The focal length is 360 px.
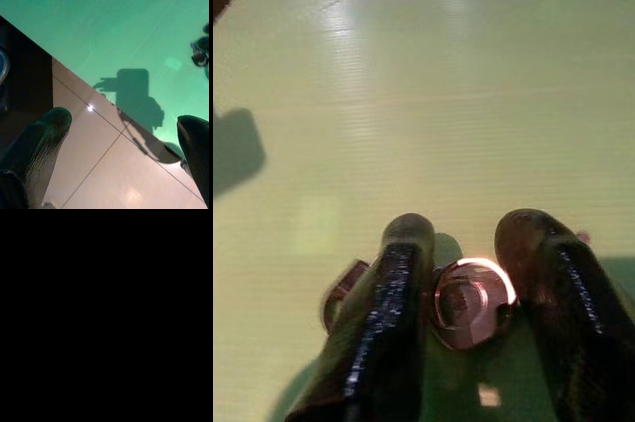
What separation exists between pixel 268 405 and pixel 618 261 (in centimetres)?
9.8

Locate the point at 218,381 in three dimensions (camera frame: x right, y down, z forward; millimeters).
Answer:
(-55, 46, 98)

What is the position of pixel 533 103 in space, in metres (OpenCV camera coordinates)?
(0.042, -0.041, 0.133)

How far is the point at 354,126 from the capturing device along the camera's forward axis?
0.14 meters

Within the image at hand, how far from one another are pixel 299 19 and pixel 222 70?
0.163ft

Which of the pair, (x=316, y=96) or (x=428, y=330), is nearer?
(x=428, y=330)

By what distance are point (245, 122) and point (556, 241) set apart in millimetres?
138

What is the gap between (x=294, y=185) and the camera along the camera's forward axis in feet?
0.43

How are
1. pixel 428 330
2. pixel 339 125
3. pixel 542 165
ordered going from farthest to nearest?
pixel 339 125, pixel 542 165, pixel 428 330

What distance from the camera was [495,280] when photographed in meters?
0.10

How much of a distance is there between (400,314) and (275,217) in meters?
0.08

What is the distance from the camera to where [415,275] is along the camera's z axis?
2.91 inches

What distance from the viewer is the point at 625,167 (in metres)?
0.11

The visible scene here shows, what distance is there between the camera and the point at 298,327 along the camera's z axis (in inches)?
3.97

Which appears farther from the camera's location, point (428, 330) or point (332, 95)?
point (332, 95)

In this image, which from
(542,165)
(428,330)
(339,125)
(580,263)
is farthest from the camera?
(339,125)

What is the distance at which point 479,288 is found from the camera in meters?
0.09

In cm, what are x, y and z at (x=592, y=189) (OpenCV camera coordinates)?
(5.3, -0.7, 10.7)

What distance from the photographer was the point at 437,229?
110 mm

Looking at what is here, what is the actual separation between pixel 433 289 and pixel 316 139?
8.1cm

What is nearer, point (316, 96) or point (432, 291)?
point (432, 291)

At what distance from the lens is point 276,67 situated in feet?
0.57

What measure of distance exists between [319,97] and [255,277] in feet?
0.28
